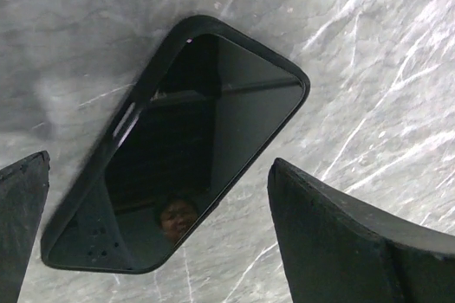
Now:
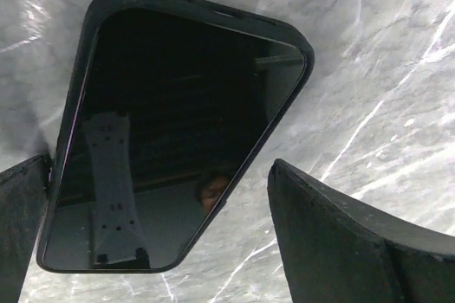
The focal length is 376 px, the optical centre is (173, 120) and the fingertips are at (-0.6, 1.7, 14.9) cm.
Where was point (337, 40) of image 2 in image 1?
[338, 76]
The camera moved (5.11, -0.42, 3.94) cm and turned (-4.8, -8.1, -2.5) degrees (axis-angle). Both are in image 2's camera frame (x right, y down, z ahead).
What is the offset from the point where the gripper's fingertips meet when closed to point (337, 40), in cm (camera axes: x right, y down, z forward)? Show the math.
Same point in image 1: (338, 76)
Lens distortion: small
With the camera's turn undone = (338, 76) rotated by (4.8, 8.1, 2.5) degrees = (412, 48)
Shift in x = 412 - 337 = 75 px
Pixels from centre = 412 - 173 = 239 px
Depth = (focal length * move right - pixels from centre * move ahead) / shift = (376 * 5.11 - 239 * 3.94) / 75 = (1921.36 - 941.66) / 75 = 979.7 / 75 = 13.1 cm
Right of the camera = (x - centre x) * depth / focal length = (337 - 173) * 13.1 / 376 = 5.7 cm
Down from the camera = (y - centre y) * depth / focal length = (40 - 120) * 13.1 / 376 = -2.8 cm
Offset = (right, down, depth) - fingertips = (5.7, -2.8, 13.1) - (-0.6, 1.7, 14.9) = (6.3, -4.5, -1.8) cm
Between the fingers? no
